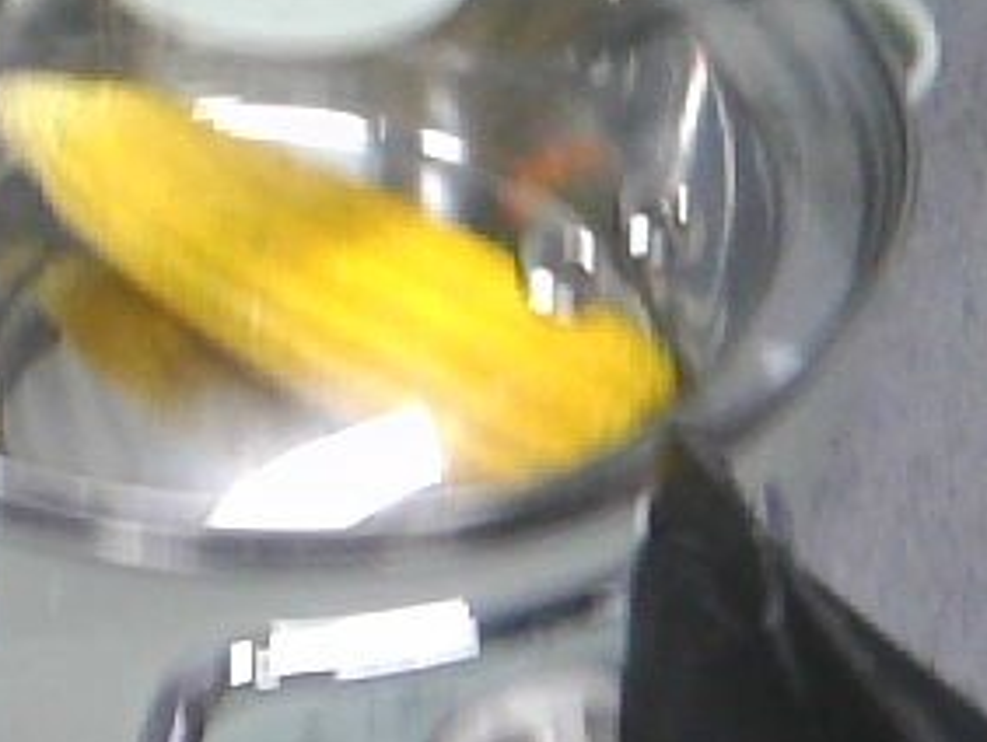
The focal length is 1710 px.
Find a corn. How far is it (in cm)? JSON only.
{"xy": [372, 306], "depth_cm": 35.0}
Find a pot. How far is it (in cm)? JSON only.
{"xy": [257, 638], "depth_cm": 25.9}
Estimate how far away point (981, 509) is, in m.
0.435
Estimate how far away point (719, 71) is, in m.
0.357
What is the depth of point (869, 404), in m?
0.460
